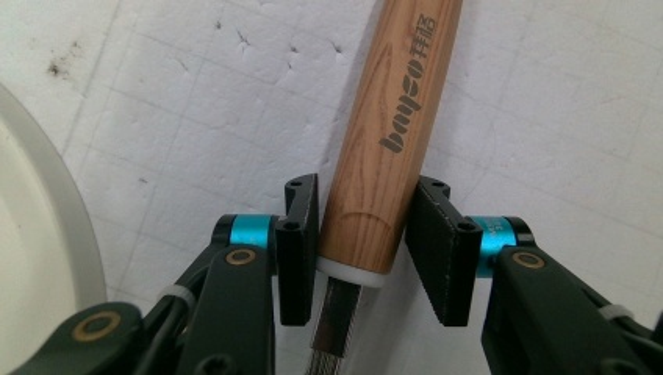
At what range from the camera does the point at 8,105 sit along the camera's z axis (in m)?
0.10

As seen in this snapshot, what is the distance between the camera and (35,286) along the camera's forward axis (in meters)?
0.10

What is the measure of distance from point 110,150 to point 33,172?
2.0 cm

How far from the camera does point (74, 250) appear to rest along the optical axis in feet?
0.33

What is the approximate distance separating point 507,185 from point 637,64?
61 mm

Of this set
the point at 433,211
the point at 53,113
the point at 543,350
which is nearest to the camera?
the point at 543,350

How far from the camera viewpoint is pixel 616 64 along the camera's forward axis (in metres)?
0.12

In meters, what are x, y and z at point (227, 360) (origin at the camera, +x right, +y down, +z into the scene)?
(-0.014, 0.023, 0.045)

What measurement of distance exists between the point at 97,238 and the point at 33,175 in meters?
0.03

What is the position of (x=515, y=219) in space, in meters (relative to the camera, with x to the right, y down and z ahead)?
(0.041, 0.007, 0.076)

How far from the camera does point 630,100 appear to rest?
0.12 metres

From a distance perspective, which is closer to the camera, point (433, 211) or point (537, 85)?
point (433, 211)

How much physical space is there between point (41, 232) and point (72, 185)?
0.65 inches

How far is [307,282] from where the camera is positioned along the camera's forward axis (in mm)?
71

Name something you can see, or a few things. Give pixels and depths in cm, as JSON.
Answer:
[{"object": "handle", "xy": [391, 117], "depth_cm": 7.9}]

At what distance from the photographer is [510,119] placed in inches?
4.45

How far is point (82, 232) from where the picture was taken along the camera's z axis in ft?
0.34

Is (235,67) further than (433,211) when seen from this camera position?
Yes
